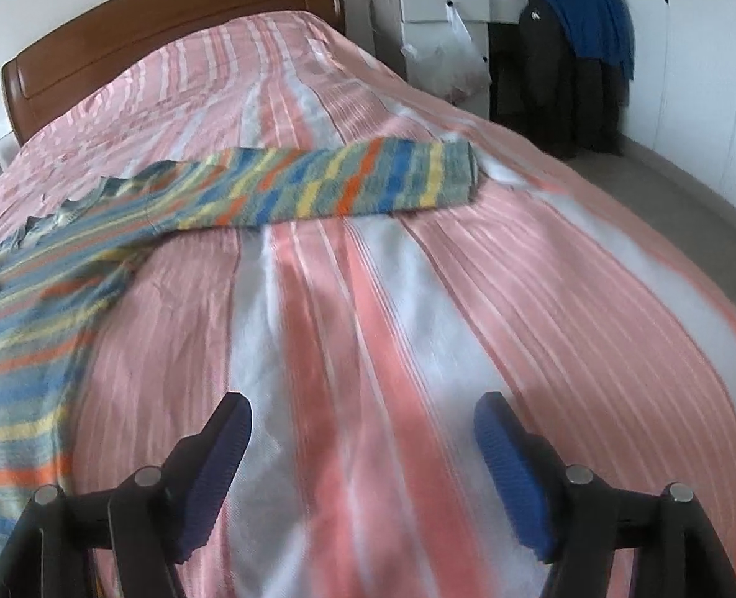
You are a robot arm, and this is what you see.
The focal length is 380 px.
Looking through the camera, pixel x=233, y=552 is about 10.0 cm away.
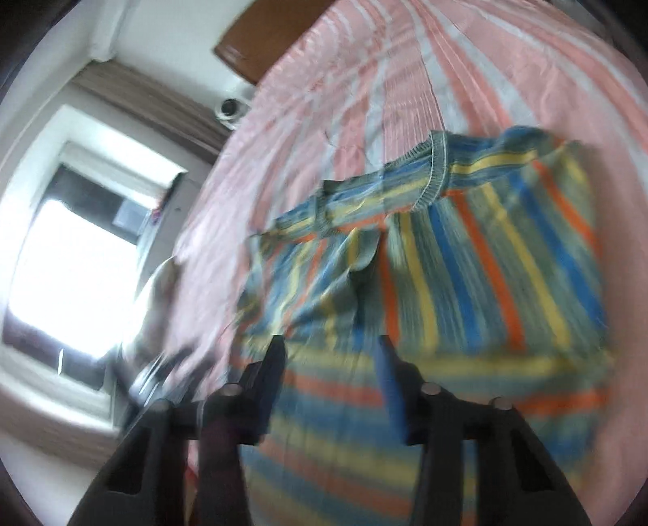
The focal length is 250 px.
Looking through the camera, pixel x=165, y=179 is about 198.4 cm away.
